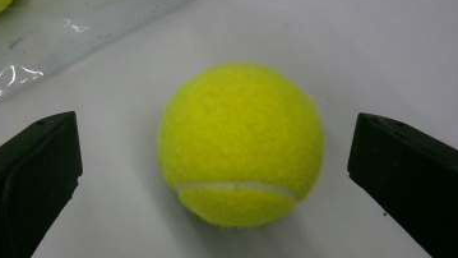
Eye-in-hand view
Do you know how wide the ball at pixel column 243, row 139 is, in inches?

about 2.4 inches

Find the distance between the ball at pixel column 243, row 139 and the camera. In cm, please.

about 8.8 centimetres

